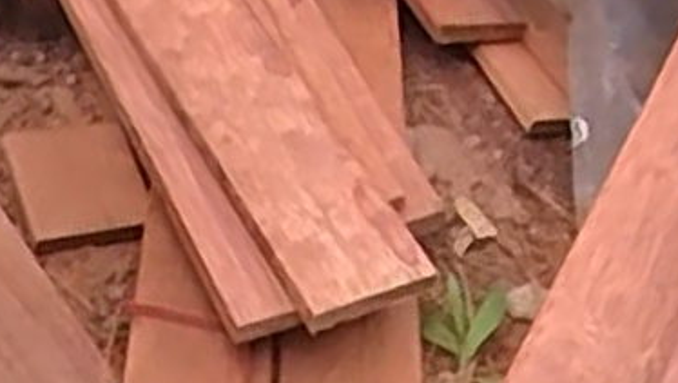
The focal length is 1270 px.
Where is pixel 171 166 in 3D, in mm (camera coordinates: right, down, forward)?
(-78, -12, 591)

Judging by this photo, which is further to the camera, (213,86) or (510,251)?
(510,251)

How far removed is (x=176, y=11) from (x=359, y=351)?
19.5 centimetres

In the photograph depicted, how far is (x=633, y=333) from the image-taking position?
19.20 inches

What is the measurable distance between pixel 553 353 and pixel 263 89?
0.678ft

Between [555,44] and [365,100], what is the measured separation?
14.2cm

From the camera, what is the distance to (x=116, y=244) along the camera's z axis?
63.3 cm

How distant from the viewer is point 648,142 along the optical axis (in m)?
0.54

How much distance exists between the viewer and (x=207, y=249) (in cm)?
55.9

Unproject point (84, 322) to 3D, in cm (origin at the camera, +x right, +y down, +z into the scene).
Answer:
(-12.1, 6.2, 60.0)

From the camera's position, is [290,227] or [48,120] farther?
[48,120]

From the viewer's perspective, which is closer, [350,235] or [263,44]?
[350,235]

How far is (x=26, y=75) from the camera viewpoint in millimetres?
716

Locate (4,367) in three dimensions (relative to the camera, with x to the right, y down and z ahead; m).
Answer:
(-0.149, 0.078, 0.560)

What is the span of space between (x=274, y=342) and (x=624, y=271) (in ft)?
0.55

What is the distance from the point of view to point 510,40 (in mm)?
762

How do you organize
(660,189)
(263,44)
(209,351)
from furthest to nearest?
(263,44), (209,351), (660,189)

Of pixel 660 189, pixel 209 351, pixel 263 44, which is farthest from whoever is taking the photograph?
pixel 263 44

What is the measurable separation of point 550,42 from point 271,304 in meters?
0.29

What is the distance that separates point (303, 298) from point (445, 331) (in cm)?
10.1

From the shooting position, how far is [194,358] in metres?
0.58

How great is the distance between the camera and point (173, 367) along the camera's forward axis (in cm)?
57.2

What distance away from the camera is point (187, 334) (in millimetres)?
586
